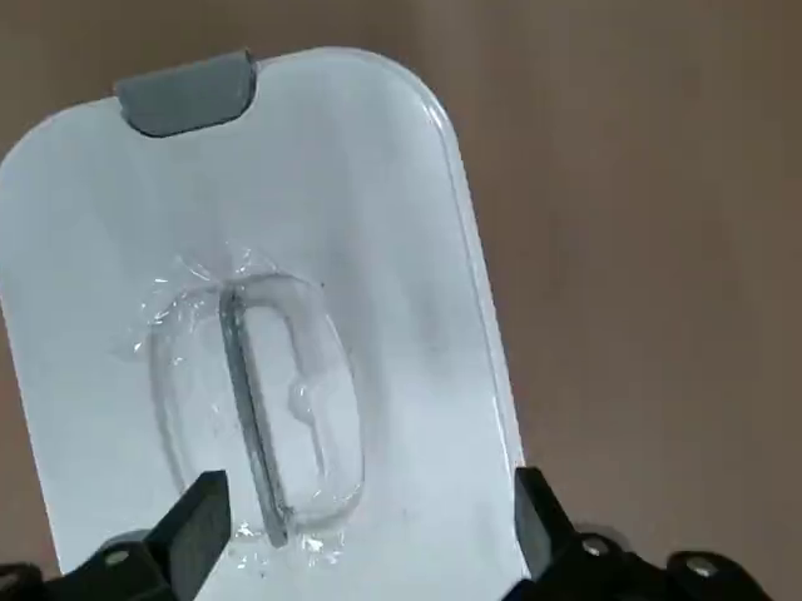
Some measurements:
Q1. The grey clip at (182,99) width? A rough figure will do.
A1. 1 inch

Q2. Tell me how far into the scene the lid sits, measured from the camera. A rough figure will do.
A2. 9 inches

